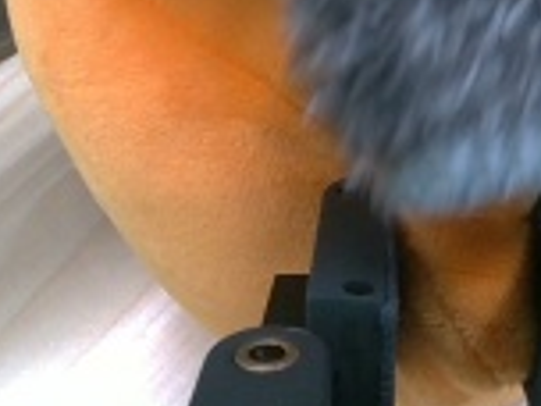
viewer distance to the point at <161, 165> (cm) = 10
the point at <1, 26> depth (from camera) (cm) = 24
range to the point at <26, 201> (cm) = 20
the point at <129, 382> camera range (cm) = 18
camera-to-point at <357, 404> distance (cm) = 7
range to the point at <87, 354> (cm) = 18
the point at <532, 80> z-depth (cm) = 9
